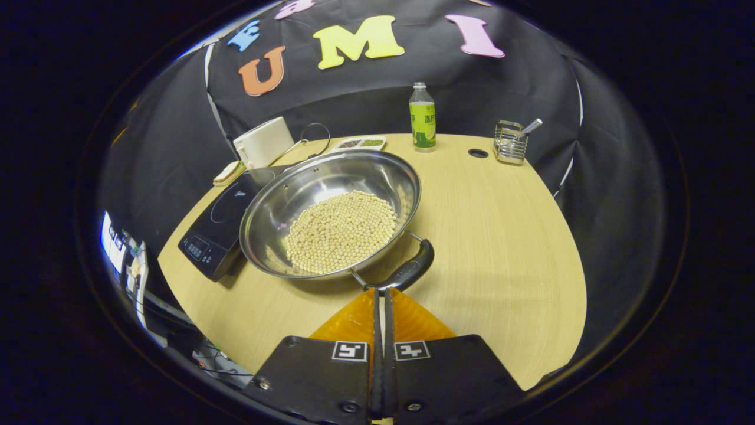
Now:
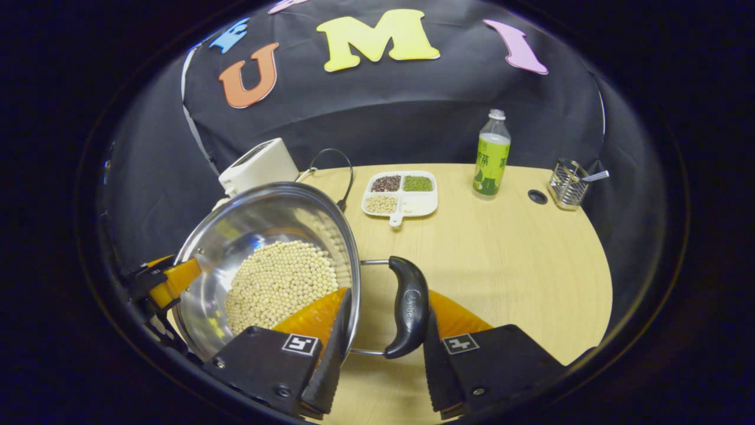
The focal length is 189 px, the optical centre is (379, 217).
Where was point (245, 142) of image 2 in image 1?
[256, 122]
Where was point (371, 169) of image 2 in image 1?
[345, 138]
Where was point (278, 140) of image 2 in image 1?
[280, 118]
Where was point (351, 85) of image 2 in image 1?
[338, 78]
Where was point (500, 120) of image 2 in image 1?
[422, 88]
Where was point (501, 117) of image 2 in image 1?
[423, 86]
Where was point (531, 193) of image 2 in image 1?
[473, 151]
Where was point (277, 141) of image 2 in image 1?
[278, 119]
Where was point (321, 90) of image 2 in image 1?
[315, 82]
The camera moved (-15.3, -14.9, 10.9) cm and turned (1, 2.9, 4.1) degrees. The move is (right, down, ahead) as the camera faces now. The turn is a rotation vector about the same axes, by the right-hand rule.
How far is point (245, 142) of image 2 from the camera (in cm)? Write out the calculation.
Same point in image 1: (256, 122)
Lens distortion: too large to triangulate
Depth: about 55.3 cm
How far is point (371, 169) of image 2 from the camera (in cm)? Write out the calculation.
Same point in image 1: (345, 138)
Lens distortion: too large to triangulate
Depth: about 51.5 cm
